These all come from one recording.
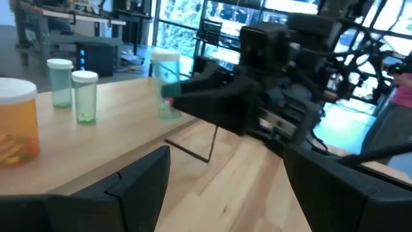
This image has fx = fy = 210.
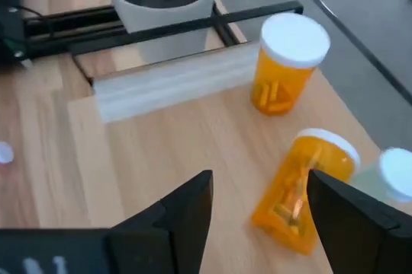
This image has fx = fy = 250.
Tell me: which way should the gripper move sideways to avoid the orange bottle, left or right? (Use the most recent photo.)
left
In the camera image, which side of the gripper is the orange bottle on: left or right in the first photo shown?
left
